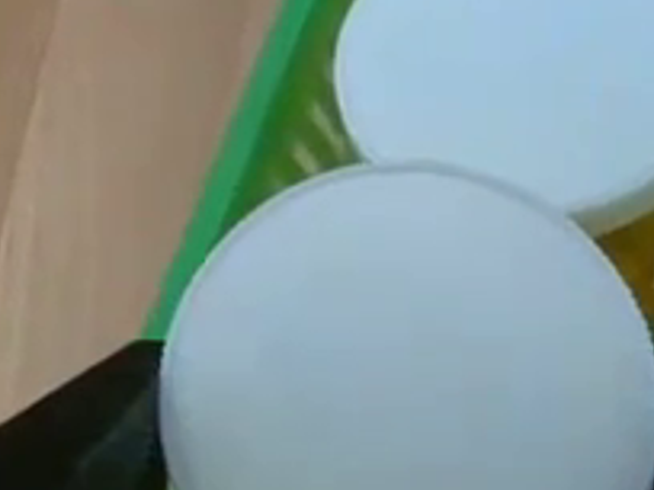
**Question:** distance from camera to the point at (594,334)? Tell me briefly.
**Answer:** The point at (594,334) sits 90 millimeters from the camera.

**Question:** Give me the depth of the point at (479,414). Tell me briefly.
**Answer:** The depth of the point at (479,414) is 91 millimeters.

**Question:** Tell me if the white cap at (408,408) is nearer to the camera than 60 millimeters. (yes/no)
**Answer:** No.

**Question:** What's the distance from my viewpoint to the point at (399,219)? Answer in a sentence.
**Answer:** As far as I can tell, the point at (399,219) is 94 millimeters from the camera.

